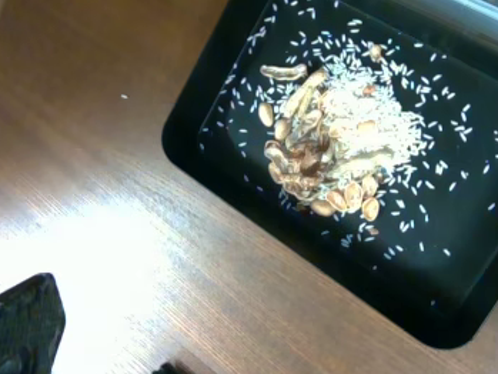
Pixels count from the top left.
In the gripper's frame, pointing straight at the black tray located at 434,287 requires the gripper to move down.
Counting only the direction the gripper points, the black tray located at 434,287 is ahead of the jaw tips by 18.5 cm.
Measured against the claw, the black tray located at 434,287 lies right.
